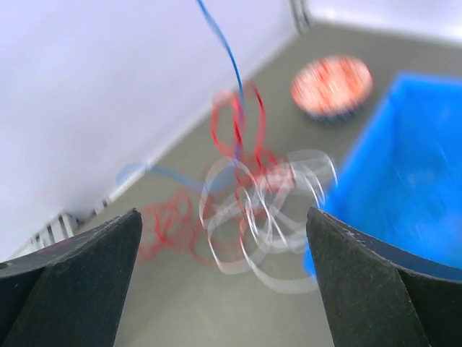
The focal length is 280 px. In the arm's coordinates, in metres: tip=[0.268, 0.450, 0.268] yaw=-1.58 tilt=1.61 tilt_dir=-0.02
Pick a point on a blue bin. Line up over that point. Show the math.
Blue bin: at (397, 193)
Spot straight below the gripper: (303, 329)
Error right in the picture ≈ 0.147 m
Error up in the picture ≈ 0.139 m
Picture right, in the arm's axes = (cos(yaw), sin(yaw)) = (cos(-1.58), sin(-1.58)) = (-0.009, -1.000)
Picture up, in the arm's axes = (-sin(yaw), cos(yaw)) = (1.000, -0.009)
Move = error right × picture right + error up × picture up = 0.147 × (-0.009, -1.000) + 0.139 × (1.000, -0.009) = (0.138, -0.148) m
Goal = tip + move = (0.268, 0.450) + (0.138, -0.148) = (0.406, 0.302) m
Length of the move = √(0.138² + (-0.148)²) = 0.202 m
Lined up already (within 0.02 m)? 0.202 ≥ 0.02, so no
